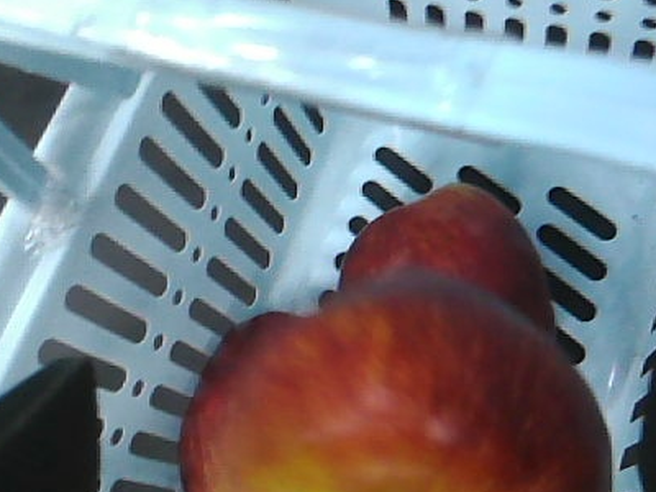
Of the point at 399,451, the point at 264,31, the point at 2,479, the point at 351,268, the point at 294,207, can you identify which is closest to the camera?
the point at 2,479

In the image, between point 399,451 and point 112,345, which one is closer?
point 399,451

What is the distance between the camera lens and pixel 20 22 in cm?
12.9

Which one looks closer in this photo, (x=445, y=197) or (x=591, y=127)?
(x=591, y=127)

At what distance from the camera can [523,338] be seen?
15.4 centimetres

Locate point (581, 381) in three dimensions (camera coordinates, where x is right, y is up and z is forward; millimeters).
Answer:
(50, -27, 162)

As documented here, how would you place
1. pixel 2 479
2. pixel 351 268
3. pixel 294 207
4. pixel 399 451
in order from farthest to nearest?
pixel 294 207 > pixel 351 268 > pixel 399 451 > pixel 2 479

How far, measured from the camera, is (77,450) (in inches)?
4.44

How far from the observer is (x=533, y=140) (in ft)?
0.351

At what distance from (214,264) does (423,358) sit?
182 millimetres

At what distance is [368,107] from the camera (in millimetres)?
113

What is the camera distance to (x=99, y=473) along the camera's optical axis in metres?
0.120

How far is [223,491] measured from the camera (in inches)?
6.11

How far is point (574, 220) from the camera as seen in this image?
1.125 ft

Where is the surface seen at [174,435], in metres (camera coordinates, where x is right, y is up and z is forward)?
(-0.054, -0.068, 0.300)

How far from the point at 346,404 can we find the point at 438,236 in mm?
130

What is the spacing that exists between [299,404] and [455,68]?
0.227ft

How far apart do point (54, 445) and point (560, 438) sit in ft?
0.284

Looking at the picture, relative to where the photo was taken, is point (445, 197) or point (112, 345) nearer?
point (112, 345)

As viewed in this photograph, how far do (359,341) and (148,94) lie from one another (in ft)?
0.419

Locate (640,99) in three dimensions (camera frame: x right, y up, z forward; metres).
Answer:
(0.040, 0.019, 0.102)

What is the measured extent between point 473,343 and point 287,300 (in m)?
0.206

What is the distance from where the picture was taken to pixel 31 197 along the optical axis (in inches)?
8.50
